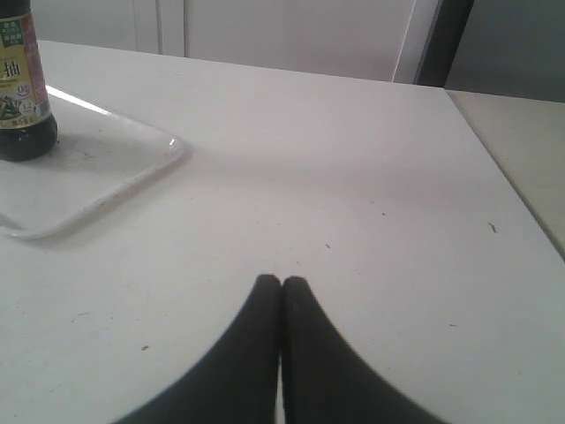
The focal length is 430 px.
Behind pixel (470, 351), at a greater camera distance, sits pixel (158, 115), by 22.1 centimetres.
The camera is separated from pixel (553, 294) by 36.0 centimetres.
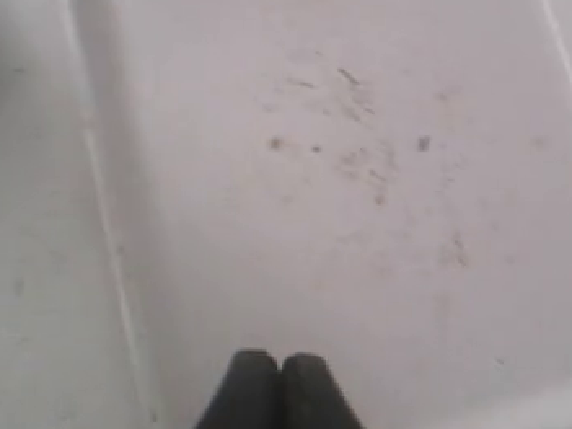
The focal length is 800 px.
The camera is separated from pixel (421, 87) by 29.9 centimetres.
